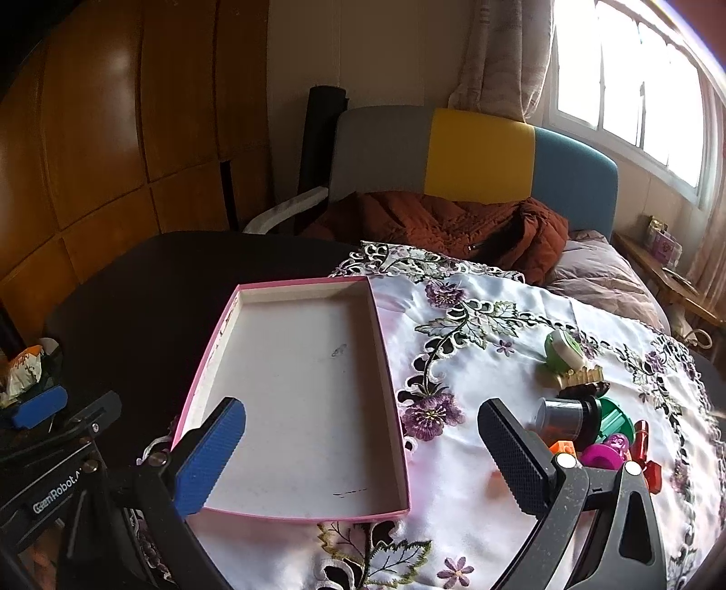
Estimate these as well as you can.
[INFO] proximity winner point 460,352 vs point 438,235: point 460,352
[INFO] lens-to-pink box at 295,390 distance: 10.5 in
[INFO] point 474,390 z distance from camera: 10.6 in
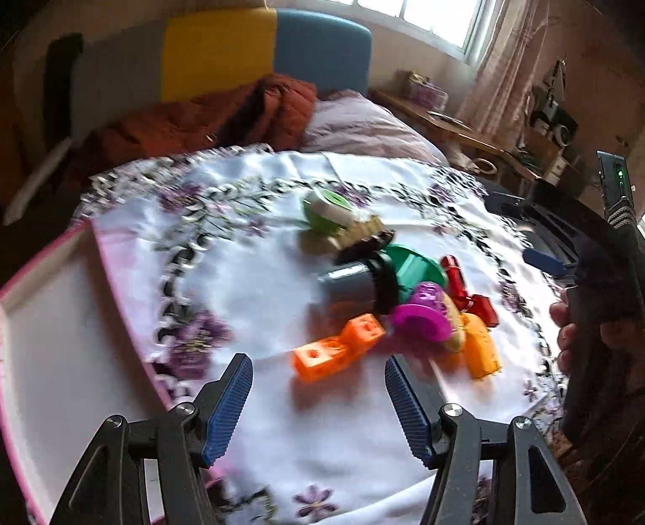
[INFO] proximity winner the white embroidered tablecloth at 260,297 vs point 323,155: the white embroidered tablecloth at 260,297
[INFO] lens-to-rust jacket at 222,115 distance: 21.5 in
[INFO] point 316,157 z distance from camera: 17.0 in
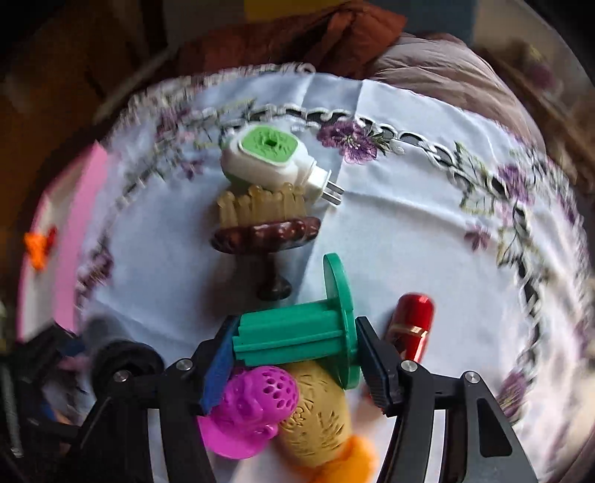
[INFO] proximity winner the red lipstick-like tube at 411,323 vs the tan patterned cylinder at 320,420: the tan patterned cylinder
[INFO] lens-to-green spool at 298,331 distance: 3.9 in
[INFO] the brown pedestal stand at 268,234 z distance from camera: 4.2 in
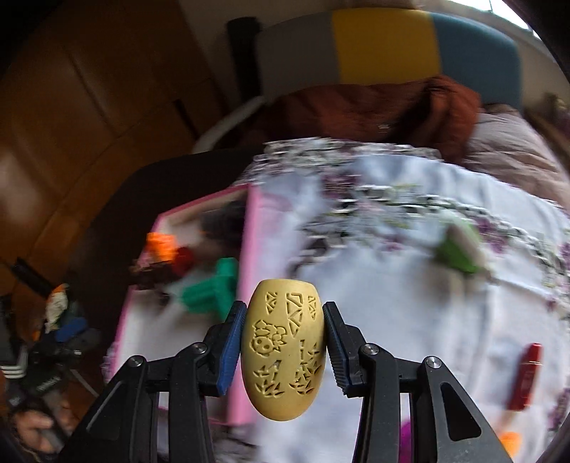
[INFO] proximity winner point 124,344 vs point 270,149: point 124,344
[INFO] lens-to-point 285,263 distance: 9.9 in
[INFO] point 260,87 z distance from camera: 31.8 in
